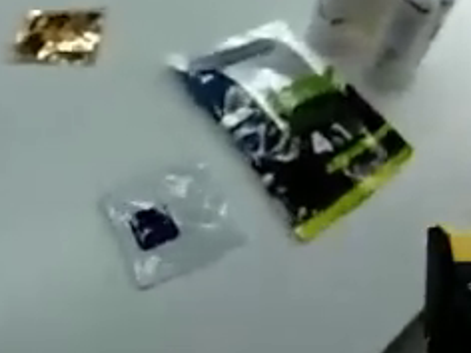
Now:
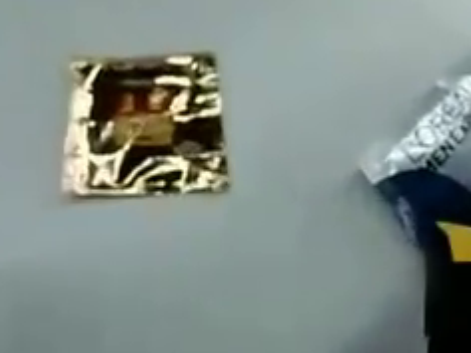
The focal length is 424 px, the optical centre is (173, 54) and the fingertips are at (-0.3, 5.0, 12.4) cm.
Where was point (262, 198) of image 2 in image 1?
[111, 72]
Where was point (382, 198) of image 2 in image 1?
[182, 79]
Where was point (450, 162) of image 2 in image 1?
[230, 69]
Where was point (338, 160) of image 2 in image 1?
[161, 60]
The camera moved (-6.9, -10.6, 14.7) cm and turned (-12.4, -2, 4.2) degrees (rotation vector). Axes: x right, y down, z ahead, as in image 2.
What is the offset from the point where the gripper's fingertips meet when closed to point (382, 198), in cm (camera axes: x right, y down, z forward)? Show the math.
Match in image 1: (182, 79)
Lens distortion: too large to triangulate
Estimated depth: about 14.9 cm
Right of the camera: about 8.4 cm
Down from the camera: about 5.8 cm
From the fingertips = (right, down, depth) - fingertips = (8.4, 5.8, 14.9) - (-0.3, 5.0, 12.4) = (8.7, 0.8, 2.5) cm
Between the fingers? no
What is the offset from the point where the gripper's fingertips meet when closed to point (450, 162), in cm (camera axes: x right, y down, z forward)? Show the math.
Match in image 1: (230, 69)
Lens distortion: too large to triangulate
Estimated depth: about 15.3 cm
Right of the camera: about 12.1 cm
Down from the camera: about 4.8 cm
From the fingertips = (right, down, depth) - fingertips = (12.1, 4.8, 15.3) - (-0.3, 5.0, 12.4) = (12.4, -0.2, 2.9) cm
Between the fingers? no
